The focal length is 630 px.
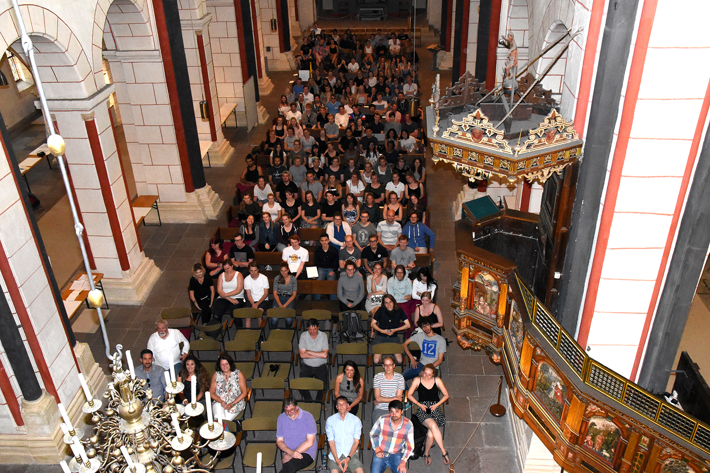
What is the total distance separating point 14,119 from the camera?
698 inches

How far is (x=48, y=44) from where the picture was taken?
843 centimetres

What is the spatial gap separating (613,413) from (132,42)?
403 inches

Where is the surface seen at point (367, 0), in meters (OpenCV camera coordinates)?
(0.68, -12.68, 33.66)

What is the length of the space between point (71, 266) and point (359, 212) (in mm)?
5525

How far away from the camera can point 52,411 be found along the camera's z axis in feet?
25.1

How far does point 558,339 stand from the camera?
207 inches

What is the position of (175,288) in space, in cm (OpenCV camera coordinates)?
(-317, 92, 1103)

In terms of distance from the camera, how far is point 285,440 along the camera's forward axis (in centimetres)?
702

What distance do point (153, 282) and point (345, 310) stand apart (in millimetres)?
3865

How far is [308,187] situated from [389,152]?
2184mm

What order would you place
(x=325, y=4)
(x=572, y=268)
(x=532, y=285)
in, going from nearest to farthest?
(x=572, y=268) → (x=532, y=285) → (x=325, y=4)

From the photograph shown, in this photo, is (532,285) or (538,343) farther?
(532,285)

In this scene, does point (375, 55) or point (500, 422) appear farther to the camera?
point (375, 55)

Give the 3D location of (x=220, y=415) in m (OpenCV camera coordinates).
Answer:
(-0.76, 1.01, 3.53)

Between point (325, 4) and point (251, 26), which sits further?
point (325, 4)

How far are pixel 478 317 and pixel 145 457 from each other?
411 centimetres

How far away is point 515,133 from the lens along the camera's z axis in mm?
6156

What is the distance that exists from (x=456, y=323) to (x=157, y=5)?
26.8ft

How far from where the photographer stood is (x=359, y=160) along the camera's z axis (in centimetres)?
1323

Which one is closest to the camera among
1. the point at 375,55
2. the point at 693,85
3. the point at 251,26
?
the point at 693,85

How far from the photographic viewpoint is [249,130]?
17.7m

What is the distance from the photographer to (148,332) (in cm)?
991
